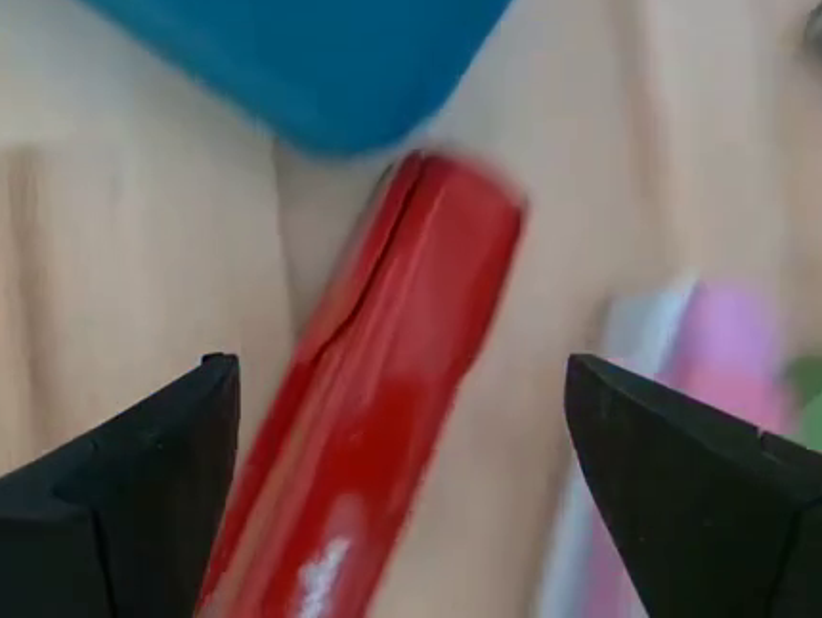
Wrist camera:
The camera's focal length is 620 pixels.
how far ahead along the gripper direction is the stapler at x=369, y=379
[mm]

33 mm

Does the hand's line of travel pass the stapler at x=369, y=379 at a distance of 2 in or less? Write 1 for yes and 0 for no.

1

